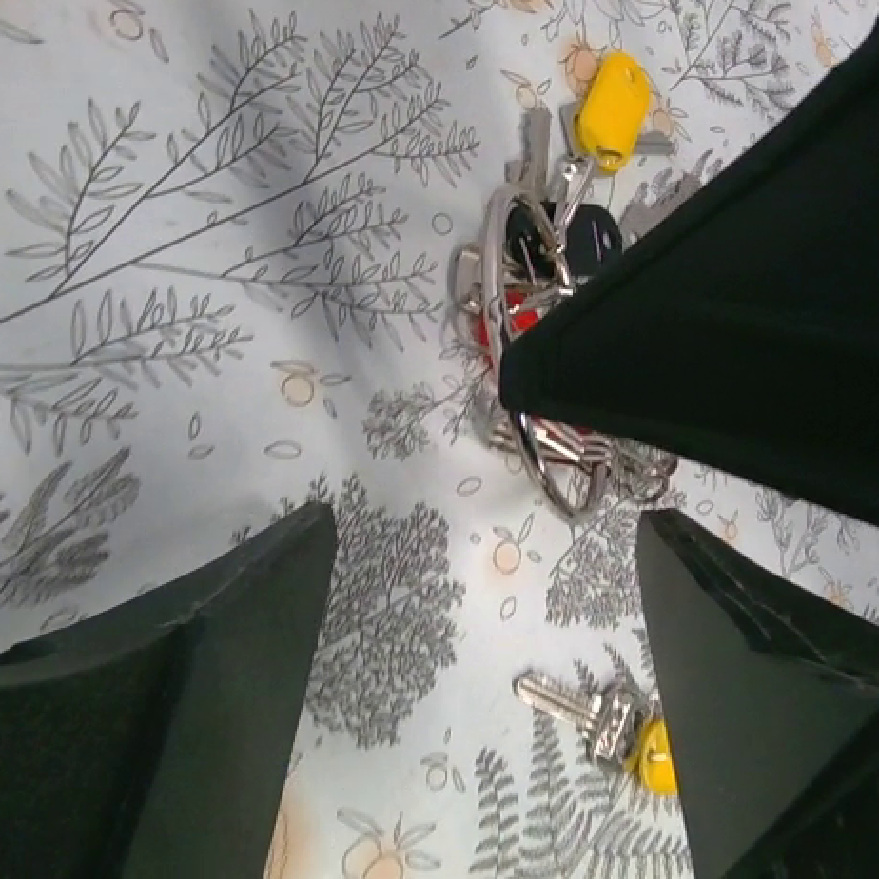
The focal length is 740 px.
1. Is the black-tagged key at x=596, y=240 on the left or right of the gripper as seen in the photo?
right
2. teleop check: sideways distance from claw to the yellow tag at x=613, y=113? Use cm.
right by 3.9
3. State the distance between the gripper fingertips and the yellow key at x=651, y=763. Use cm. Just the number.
11.7
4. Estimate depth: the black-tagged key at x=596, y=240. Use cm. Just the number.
22.8
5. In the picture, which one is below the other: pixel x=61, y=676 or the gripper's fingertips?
pixel x=61, y=676
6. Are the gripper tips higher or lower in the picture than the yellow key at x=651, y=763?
higher
